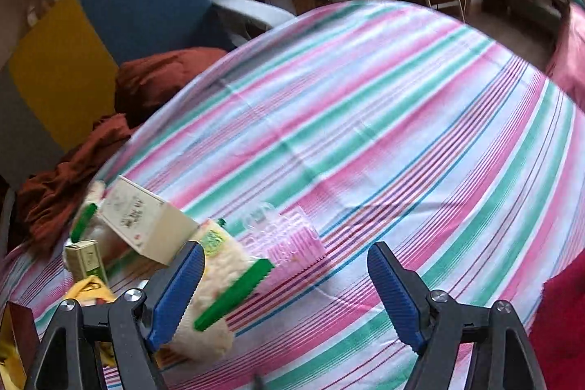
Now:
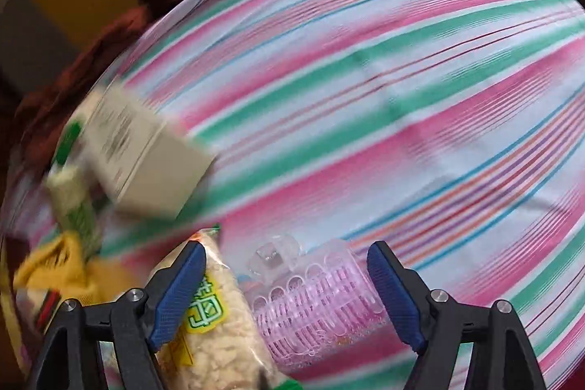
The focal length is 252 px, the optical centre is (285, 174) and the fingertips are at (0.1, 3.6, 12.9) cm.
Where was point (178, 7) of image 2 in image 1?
[155, 117]
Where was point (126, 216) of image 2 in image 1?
[135, 276]
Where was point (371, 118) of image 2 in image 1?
[295, 184]
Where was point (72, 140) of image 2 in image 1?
[86, 219]
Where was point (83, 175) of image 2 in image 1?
[98, 247]
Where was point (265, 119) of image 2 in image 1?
[230, 197]
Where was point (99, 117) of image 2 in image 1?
[114, 200]
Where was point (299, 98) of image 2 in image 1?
[250, 180]
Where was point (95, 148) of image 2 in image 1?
[113, 223]
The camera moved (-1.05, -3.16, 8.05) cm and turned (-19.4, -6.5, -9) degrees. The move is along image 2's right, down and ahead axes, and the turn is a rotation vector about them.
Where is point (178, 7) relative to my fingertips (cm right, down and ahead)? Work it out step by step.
Match in image 1: (155, 117)
Lens distortion: too large to triangulate
Estimated depth ≈ 21.7 cm
Right of the camera ≈ -12.0 cm
Down from the camera ≈ -18.7 cm
Offset = (right, down, depth) − fingertips = (-12.0, -18.7, 21.7) − (0.1, 3.6, 12.9) = (-12.1, -22.3, 8.8) cm
Between the fingers? no
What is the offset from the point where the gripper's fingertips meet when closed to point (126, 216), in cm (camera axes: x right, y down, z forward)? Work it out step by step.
Match in image 1: (135, 276)
Lens distortion: too large to triangulate
Estimated depth ≈ 17.5 cm
Right of the camera ≈ -13.0 cm
Down from the camera ≈ 3.4 cm
Offset = (right, down, depth) − fingertips = (-13.0, 3.4, 17.5) − (0.1, 3.6, 12.9) = (-13.1, -0.2, 4.6) cm
Between the fingers? no
